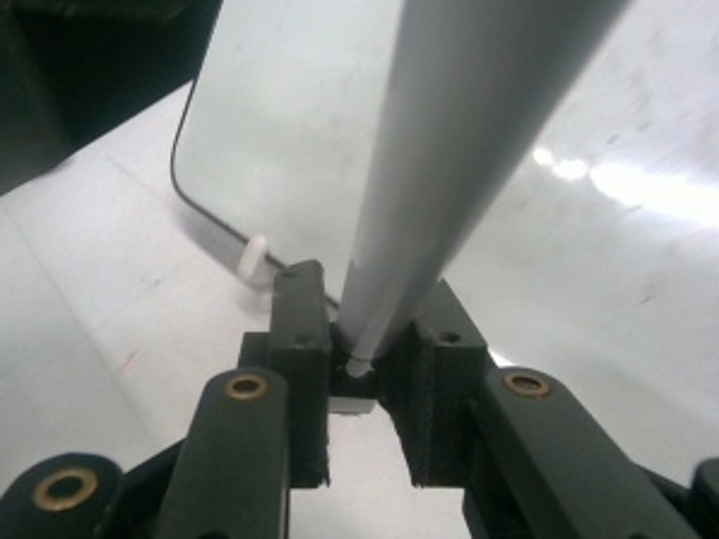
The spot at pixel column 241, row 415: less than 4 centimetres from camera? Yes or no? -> no
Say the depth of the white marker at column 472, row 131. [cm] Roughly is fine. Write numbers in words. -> four centimetres
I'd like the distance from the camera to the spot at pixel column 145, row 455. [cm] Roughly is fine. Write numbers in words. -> twenty-two centimetres
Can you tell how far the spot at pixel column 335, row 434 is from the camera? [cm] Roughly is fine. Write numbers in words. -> twenty-one centimetres
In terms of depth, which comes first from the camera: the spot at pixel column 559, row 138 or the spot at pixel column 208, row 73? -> the spot at pixel column 559, row 138
